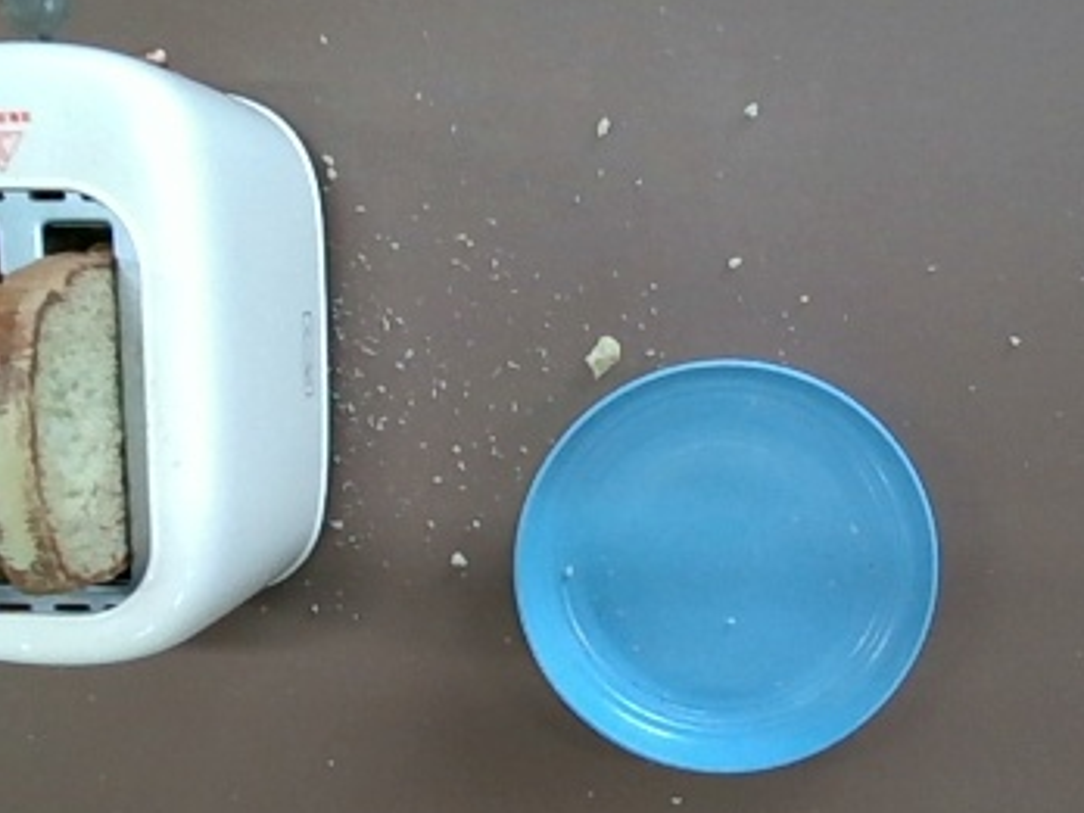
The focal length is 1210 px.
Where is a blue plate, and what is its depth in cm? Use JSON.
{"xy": [730, 556], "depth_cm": 58.1}
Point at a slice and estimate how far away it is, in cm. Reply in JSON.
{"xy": [45, 325], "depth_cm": 36.6}
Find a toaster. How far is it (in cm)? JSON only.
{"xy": [4, 154], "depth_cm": 40.9}
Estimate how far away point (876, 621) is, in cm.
57.8
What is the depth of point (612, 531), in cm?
57.9
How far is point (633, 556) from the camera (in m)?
0.582
